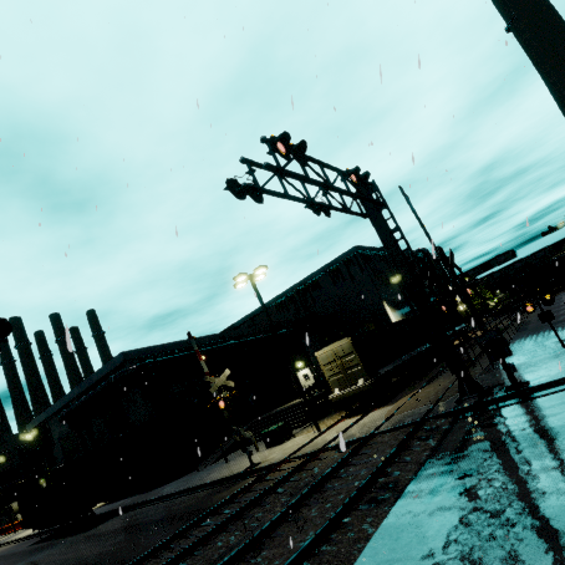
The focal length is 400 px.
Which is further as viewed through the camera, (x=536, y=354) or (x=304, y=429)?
(x=304, y=429)

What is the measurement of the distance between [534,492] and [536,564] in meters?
2.05

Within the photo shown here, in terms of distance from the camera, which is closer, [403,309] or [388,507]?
[388,507]

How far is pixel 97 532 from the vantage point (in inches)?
822

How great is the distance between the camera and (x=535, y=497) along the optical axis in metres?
6.43

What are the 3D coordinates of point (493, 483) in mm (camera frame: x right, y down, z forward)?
(3926, 3813, 7499)

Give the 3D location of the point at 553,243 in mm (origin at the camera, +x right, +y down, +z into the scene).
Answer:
(48886, -6520, 77897)

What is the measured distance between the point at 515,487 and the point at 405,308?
51.7 meters

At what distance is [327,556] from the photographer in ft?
22.6

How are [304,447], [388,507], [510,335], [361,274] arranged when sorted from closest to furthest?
[388,507] → [304,447] → [510,335] → [361,274]

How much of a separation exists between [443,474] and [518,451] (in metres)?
1.59

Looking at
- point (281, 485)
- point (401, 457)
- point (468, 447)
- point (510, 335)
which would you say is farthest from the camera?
point (510, 335)

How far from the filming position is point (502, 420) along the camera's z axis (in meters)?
11.2

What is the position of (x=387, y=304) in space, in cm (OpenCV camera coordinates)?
(1333, 315, 5271)

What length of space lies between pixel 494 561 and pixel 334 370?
1812 centimetres

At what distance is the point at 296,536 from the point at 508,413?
23.4 ft

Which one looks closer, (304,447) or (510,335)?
(304,447)

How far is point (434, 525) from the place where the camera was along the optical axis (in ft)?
22.1

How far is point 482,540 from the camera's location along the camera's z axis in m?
5.76

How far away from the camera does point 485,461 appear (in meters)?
8.73

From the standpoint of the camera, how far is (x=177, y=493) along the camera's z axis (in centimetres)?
2156

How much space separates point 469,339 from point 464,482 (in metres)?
37.1

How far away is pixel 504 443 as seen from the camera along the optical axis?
368 inches
